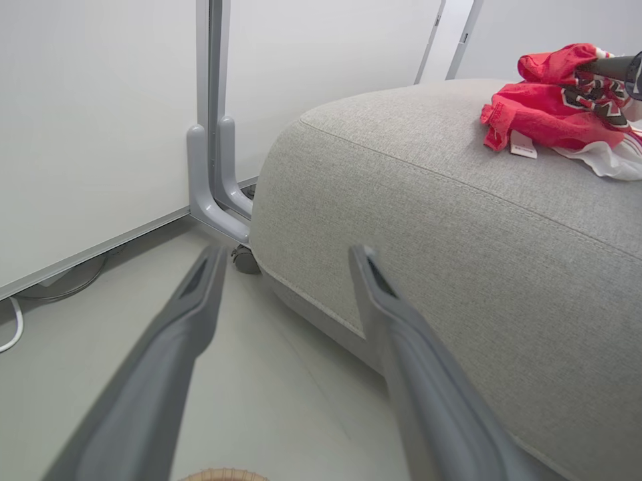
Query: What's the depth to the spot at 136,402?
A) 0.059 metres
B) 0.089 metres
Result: A)
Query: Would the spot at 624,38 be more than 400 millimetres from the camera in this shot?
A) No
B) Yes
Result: B)
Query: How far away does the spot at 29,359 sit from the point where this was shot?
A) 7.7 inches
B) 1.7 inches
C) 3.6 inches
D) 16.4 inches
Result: D)
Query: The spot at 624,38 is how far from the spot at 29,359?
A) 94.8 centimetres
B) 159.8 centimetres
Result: B)
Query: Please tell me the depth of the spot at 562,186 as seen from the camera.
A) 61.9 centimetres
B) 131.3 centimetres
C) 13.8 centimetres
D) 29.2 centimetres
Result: D)
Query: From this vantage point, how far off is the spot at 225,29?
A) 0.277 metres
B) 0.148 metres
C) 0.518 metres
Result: C)
